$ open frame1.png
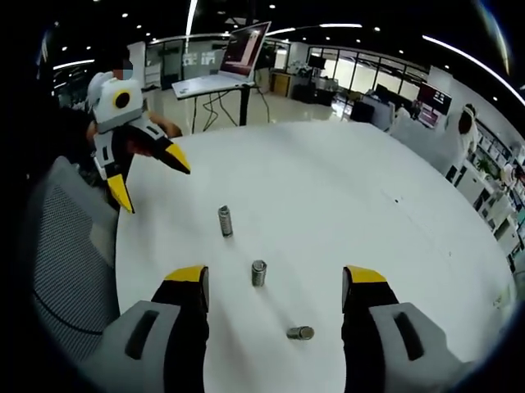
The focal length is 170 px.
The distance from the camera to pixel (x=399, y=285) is 20cm.
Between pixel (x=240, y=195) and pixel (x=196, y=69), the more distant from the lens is pixel (x=196, y=69).
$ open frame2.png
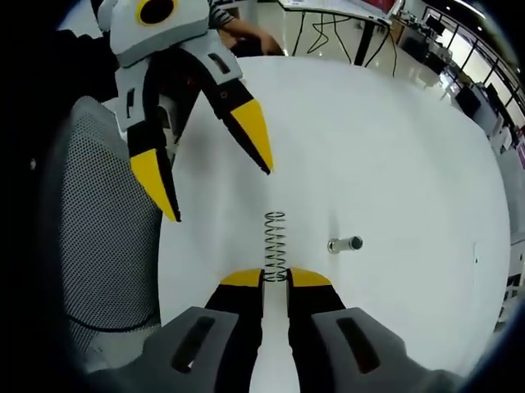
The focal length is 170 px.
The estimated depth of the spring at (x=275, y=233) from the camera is 19cm.
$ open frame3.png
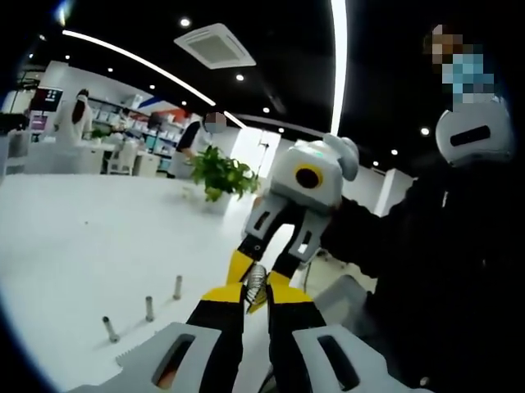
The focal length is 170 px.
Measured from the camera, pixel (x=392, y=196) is 339cm away.
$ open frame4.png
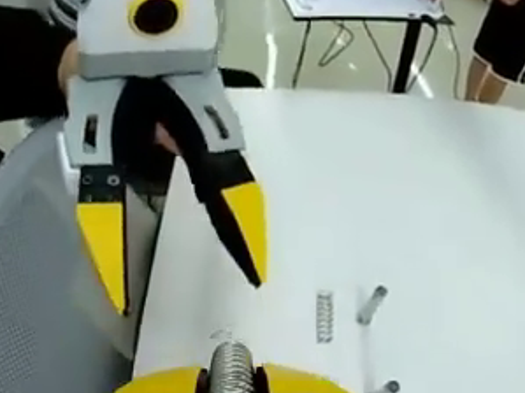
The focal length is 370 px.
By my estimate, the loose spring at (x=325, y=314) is 34cm from the camera.
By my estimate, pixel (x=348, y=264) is 38cm from the camera.
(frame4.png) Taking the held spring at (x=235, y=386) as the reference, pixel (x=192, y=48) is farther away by 9cm.
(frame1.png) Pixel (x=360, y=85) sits 390cm from the camera.
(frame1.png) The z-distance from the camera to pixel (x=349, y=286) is 8cm.
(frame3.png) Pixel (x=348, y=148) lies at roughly 16cm from the camera.
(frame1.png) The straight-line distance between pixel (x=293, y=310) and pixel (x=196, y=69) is 563cm.
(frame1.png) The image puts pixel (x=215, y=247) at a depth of 24cm.
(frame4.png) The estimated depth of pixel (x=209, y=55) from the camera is 19cm.
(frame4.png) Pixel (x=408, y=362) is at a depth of 31cm.
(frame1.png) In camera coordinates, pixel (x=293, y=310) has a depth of 18cm.
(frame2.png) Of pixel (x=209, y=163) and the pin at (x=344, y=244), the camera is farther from pixel (x=209, y=163).
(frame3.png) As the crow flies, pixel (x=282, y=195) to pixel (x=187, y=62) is 384cm.
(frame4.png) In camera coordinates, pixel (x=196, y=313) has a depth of 34cm.
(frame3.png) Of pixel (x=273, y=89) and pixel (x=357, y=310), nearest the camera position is pixel (x=357, y=310).
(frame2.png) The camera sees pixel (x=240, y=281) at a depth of 9cm.
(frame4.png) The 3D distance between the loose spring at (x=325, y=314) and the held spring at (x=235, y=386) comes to 26cm.
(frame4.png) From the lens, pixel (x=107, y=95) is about 18cm away.
